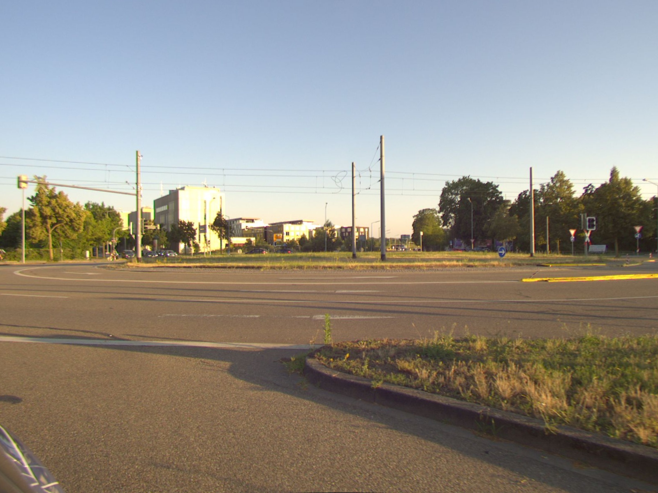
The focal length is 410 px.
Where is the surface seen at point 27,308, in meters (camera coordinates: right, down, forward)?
(-7.22, 1.45, 10.08)

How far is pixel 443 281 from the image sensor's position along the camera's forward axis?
47.9 ft

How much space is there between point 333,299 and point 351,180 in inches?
1104

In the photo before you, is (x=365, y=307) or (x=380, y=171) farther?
(x=380, y=171)

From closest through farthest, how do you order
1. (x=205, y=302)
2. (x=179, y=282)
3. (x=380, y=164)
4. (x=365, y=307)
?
(x=365, y=307), (x=205, y=302), (x=179, y=282), (x=380, y=164)

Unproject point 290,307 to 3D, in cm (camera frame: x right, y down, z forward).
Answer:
(-87, 134, 935)

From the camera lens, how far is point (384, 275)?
17.7 meters

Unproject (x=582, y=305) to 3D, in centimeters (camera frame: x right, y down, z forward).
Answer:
(579, 132, 919)

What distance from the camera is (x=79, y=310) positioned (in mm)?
9632

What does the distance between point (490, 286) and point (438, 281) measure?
2.05 metres

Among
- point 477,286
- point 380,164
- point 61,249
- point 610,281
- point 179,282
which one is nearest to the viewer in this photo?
point 477,286

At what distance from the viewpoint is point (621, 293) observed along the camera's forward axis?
10951mm

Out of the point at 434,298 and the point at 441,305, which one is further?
the point at 434,298

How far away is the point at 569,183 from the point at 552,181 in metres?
2.62

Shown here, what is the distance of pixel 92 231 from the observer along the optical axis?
7598 centimetres

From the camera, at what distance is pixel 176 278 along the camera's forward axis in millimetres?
17772

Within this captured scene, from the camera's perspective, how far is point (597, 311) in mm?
8519

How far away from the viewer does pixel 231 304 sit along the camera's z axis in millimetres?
10031

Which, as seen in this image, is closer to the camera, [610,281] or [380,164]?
[610,281]

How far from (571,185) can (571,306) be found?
6469cm

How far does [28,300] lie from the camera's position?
11447 mm

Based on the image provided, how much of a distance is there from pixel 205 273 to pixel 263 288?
26.2ft

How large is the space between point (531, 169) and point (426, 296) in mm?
34394
